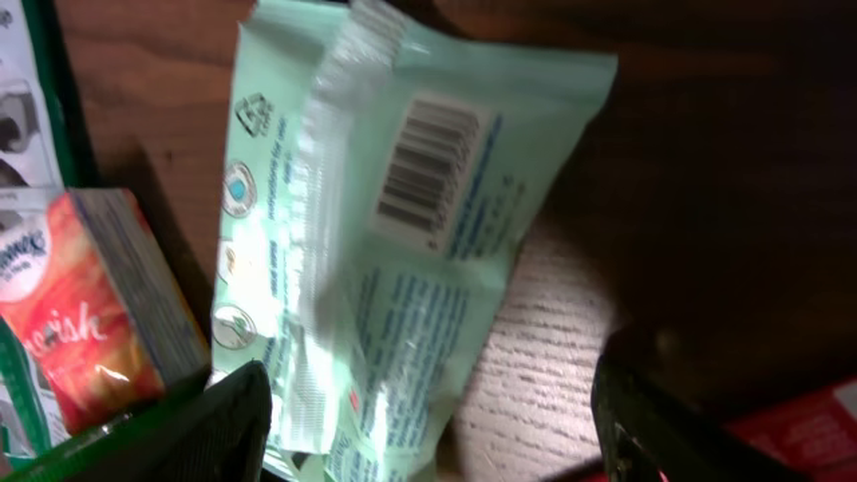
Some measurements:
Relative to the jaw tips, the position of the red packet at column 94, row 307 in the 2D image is higher.
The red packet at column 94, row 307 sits 11.3 cm from the gripper's fingertips.
